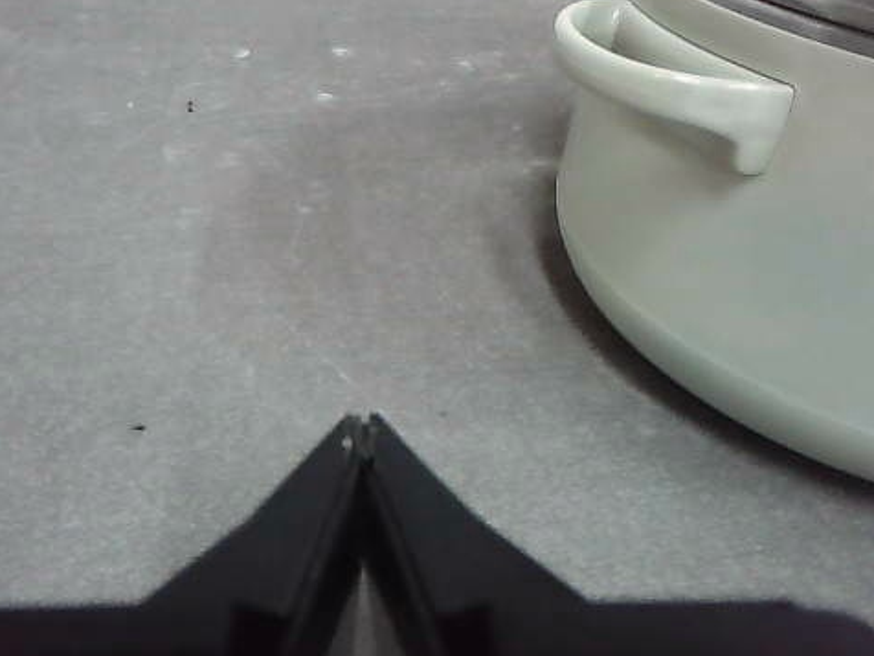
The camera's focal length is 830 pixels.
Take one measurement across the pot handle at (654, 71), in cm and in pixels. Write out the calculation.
Physical size ≈ 6.6 cm
Edge pixels: (556, 20), (779, 136)
Apparent size = √((779 − 556)² + (136 − 20)²) = 251 px
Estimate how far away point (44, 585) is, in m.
0.225
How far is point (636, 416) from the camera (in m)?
0.280
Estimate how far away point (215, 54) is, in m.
0.533
